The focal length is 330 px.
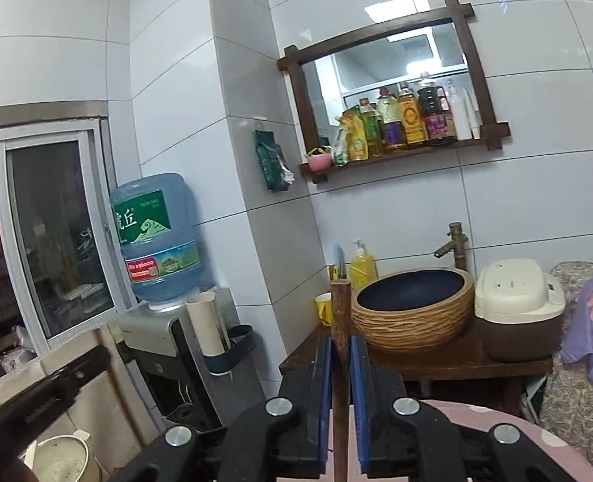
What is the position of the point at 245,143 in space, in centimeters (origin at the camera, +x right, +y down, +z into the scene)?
(-16.8, -30.8, 99.9)

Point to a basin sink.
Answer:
(416,311)

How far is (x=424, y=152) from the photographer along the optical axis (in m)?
1.05

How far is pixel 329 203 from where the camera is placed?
50.14 inches

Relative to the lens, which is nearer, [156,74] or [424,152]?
[424,152]

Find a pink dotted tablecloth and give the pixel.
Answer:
[567,463]

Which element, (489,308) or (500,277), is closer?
(489,308)

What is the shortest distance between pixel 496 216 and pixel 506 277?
0.39 metres

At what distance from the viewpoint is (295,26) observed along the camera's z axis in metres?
1.17

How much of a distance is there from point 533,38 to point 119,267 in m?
1.71

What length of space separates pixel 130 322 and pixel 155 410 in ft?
1.28

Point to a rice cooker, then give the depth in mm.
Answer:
(520, 311), 567 mm

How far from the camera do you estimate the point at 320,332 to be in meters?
1.14

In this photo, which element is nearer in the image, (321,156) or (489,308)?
(489,308)

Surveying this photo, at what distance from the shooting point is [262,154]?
3.379ft

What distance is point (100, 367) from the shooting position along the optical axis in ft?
0.64

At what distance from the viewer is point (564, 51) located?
69.1 cm

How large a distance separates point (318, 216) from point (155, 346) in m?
0.79

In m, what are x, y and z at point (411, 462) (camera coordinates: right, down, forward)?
(0.025, 0.052, 0.060)

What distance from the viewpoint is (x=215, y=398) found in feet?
3.06
